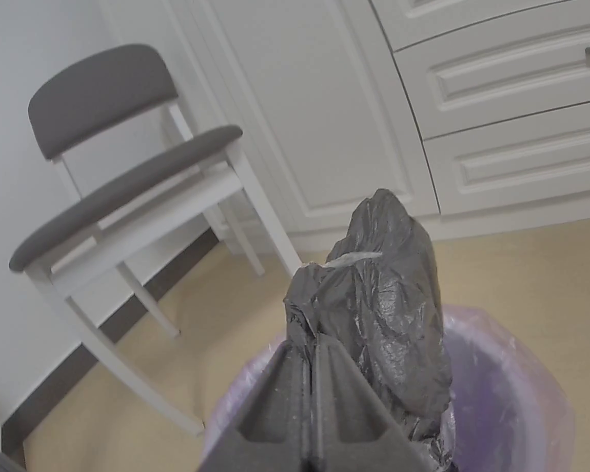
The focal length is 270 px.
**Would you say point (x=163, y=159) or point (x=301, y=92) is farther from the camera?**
Point (x=301, y=92) is the farther one.

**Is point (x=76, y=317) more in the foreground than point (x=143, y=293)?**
Yes.

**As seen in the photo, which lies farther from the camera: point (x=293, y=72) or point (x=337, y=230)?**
The more distant is point (x=337, y=230).

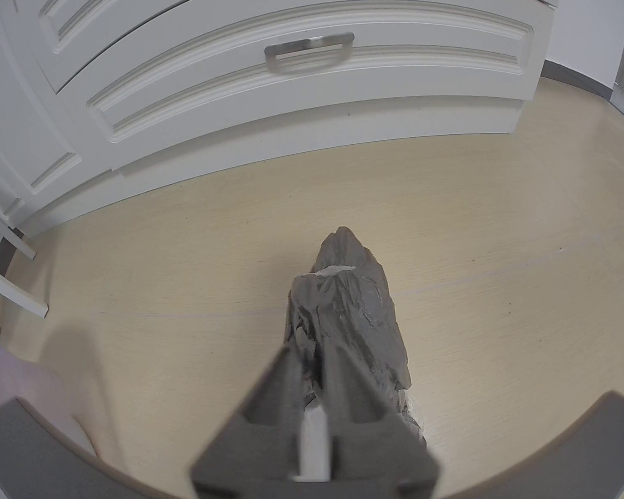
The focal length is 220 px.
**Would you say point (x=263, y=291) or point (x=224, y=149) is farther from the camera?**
Point (x=224, y=149) is the farther one.

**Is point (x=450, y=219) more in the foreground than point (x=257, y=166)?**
Yes.

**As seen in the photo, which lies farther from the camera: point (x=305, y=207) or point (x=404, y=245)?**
The more distant is point (x=305, y=207).

